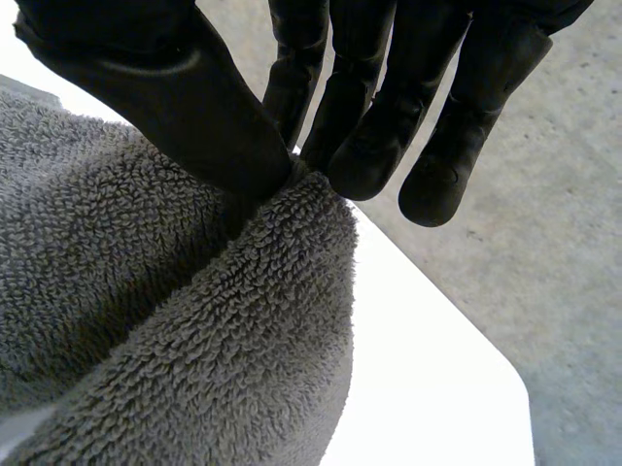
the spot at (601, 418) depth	59.3 cm.
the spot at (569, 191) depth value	54.2 cm.
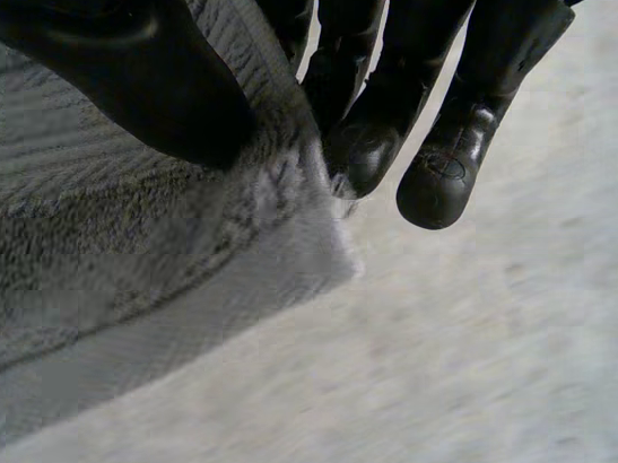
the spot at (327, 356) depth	53.3 cm.
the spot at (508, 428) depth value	58.8 cm.
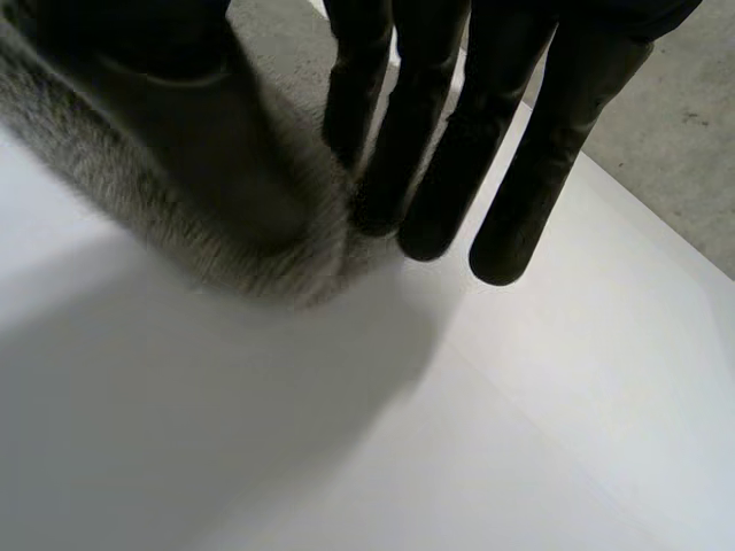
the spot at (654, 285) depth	36.3 cm.
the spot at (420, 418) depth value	15.2 cm.
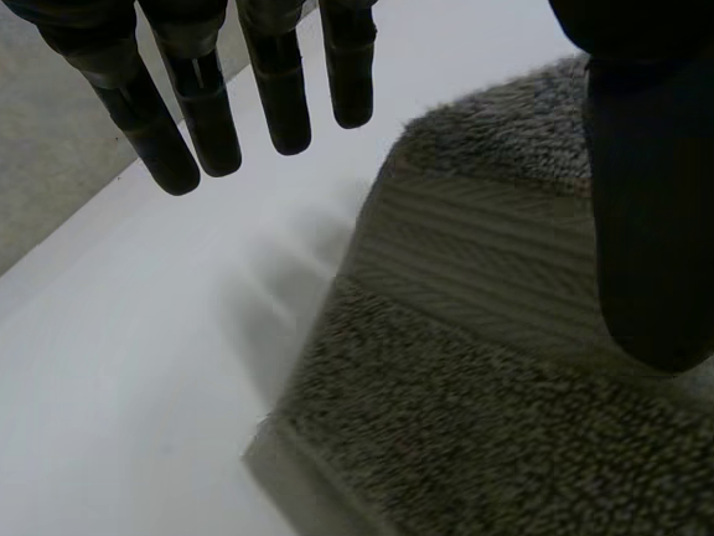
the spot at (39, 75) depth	48.2 cm.
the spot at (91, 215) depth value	49.7 cm.
